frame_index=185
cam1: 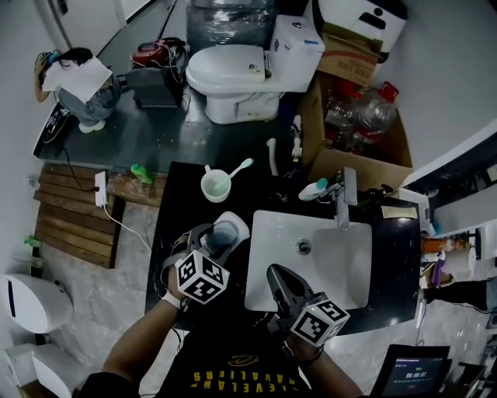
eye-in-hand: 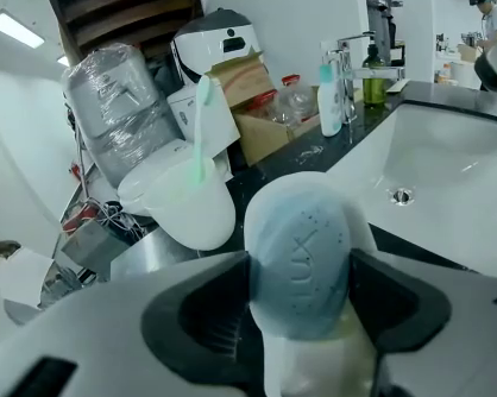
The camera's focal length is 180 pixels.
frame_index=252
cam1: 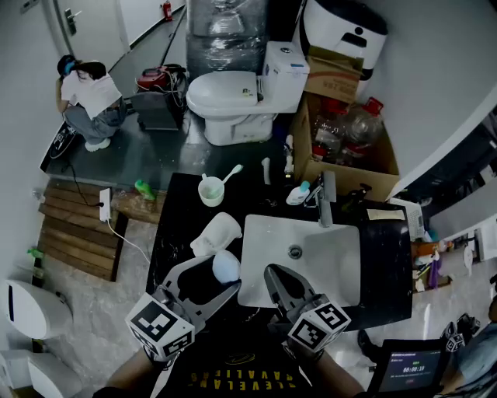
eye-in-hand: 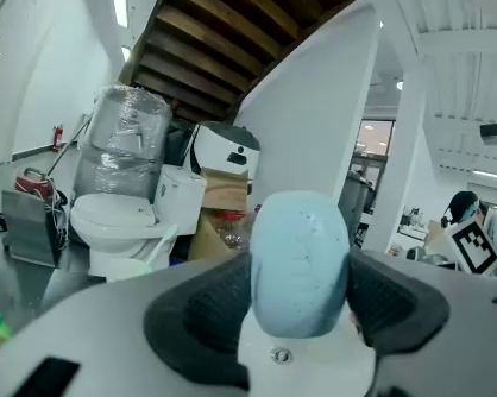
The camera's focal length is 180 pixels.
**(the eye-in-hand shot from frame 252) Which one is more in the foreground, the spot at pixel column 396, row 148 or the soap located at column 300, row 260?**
The soap located at column 300, row 260

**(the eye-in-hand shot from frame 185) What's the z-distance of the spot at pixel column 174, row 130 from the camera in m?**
About 1.123 meters

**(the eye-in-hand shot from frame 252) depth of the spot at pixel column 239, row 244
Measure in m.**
About 1.135 meters

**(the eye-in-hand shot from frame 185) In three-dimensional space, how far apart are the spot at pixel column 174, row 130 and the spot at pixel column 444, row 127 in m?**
About 1.325 meters

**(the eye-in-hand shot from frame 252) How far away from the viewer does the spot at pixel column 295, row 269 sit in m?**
About 0.087 meters

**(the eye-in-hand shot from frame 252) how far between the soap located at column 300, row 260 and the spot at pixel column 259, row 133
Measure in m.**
About 1.828 meters

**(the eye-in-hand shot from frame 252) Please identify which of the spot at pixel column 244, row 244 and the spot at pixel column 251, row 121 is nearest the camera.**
The spot at pixel column 244, row 244

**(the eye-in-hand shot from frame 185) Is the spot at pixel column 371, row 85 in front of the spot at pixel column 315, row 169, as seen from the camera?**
No

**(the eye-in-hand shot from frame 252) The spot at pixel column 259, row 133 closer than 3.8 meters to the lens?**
Yes

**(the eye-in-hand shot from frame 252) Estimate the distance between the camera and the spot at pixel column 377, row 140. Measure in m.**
About 5.100 meters

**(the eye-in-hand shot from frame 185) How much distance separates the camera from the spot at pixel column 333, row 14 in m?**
About 0.545 meters

